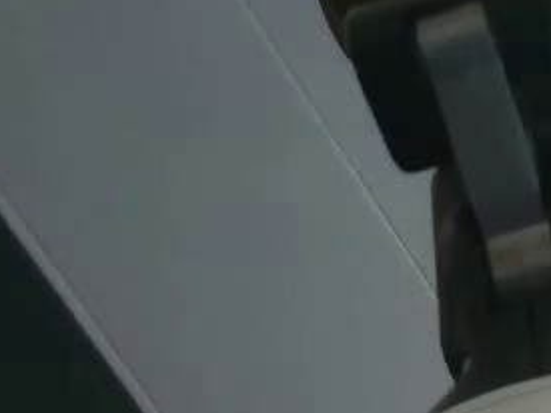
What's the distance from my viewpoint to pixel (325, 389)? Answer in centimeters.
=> 142.9 cm
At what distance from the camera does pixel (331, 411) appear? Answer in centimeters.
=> 143.7 cm
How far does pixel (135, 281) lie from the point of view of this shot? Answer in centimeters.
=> 145.1 cm
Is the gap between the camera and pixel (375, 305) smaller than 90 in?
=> yes
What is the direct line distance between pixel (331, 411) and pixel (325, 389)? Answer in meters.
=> 0.029 m
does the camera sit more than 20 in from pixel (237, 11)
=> yes
